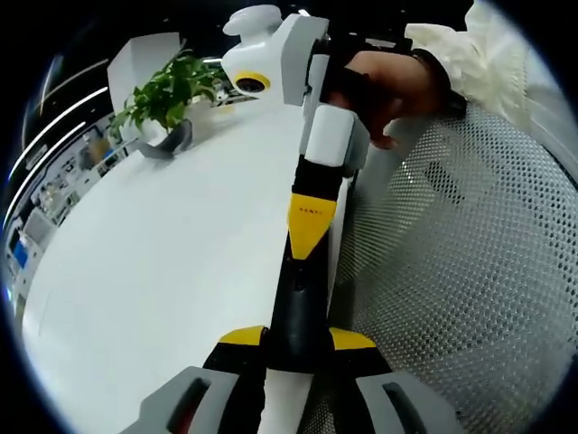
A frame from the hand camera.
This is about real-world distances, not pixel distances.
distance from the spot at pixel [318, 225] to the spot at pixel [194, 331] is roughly 125 mm
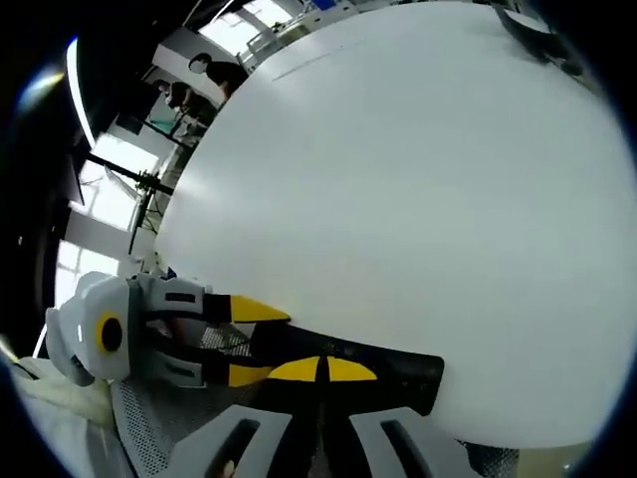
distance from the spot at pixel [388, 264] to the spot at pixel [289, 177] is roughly 160 mm
